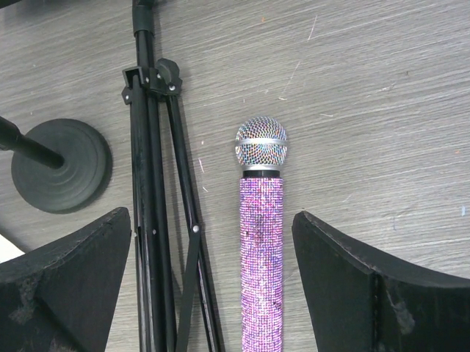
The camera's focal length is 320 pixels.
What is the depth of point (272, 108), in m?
0.329
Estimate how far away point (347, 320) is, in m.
0.089
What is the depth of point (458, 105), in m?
0.291
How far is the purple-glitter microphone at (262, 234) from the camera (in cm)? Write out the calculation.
True span ≈ 3.8 cm
Opposite edges: (239, 234), (282, 234)
Span in the image = 282 − 239 = 43 px
Depth = focal length × true span ÷ span in the image = 320 × 3.8 ÷ 43 = 28.3 cm
